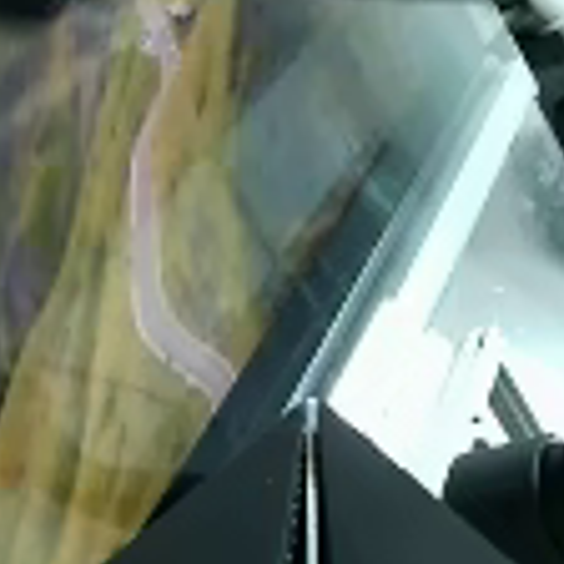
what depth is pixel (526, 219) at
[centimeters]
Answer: The camera is 115.2 centimeters from pixel (526, 219).
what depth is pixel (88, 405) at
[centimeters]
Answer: The camera is 63.8 centimeters from pixel (88, 405).
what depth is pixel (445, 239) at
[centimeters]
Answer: The camera is 99.9 centimeters from pixel (445, 239).
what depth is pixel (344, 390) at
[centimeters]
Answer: The camera is 82.6 centimeters from pixel (344, 390).
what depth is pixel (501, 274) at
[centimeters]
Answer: The camera is 107.5 centimeters from pixel (501, 274).
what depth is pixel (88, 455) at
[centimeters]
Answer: The camera is 63.0 centimeters from pixel (88, 455).
